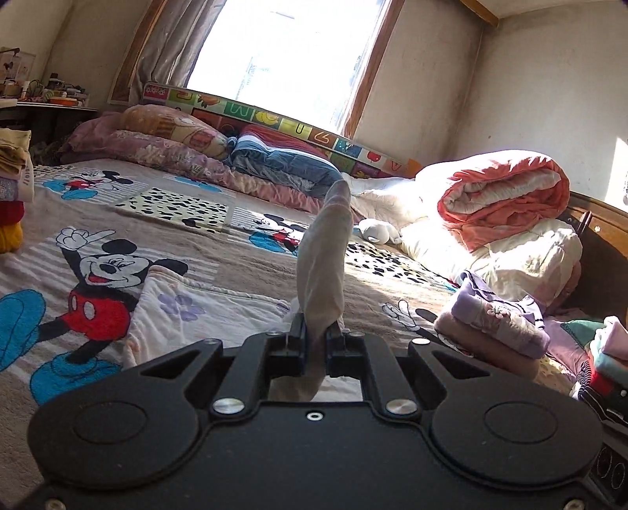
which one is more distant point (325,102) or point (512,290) point (325,102)
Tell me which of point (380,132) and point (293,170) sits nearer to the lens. point (293,170)
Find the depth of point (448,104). 1.77 m
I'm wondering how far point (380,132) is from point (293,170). 0.82 m
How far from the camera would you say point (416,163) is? 1.86 m
